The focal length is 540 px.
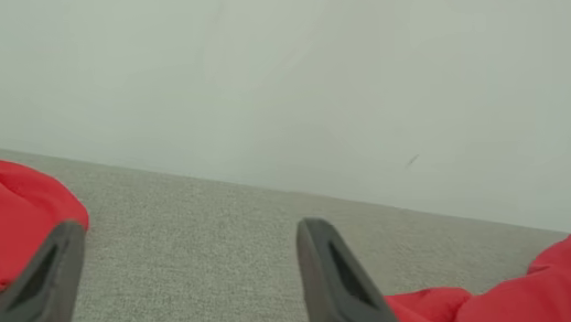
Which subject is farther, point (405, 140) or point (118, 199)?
point (405, 140)

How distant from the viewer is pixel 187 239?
339 mm

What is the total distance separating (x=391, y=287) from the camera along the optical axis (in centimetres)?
34.2

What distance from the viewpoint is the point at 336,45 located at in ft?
1.99

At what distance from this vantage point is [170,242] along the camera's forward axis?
0.33 meters

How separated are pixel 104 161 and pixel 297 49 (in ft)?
0.83

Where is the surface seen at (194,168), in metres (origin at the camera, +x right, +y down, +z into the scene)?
(-0.108, 0.008, 0.621)

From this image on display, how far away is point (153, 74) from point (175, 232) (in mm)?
285

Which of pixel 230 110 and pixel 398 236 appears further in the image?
pixel 230 110

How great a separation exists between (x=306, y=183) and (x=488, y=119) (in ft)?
0.72

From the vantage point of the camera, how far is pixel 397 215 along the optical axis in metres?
0.48

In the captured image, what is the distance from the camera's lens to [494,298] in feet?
0.96

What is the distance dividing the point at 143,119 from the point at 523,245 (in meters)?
0.40

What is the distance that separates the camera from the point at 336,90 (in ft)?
2.05

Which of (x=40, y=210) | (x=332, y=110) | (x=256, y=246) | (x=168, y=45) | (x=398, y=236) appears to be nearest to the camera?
(x=40, y=210)

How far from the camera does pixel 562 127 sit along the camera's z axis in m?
0.68

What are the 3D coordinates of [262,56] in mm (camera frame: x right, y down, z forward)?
(-27, -113, 595)

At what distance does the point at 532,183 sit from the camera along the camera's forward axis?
70.1 centimetres

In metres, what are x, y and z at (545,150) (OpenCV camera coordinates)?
(0.302, -0.010, 0.690)

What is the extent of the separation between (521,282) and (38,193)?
0.934ft

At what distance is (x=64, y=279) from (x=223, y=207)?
31.9cm

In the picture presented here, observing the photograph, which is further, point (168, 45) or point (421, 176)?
point (421, 176)

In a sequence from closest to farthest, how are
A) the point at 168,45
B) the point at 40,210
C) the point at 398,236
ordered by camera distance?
the point at 40,210
the point at 398,236
the point at 168,45
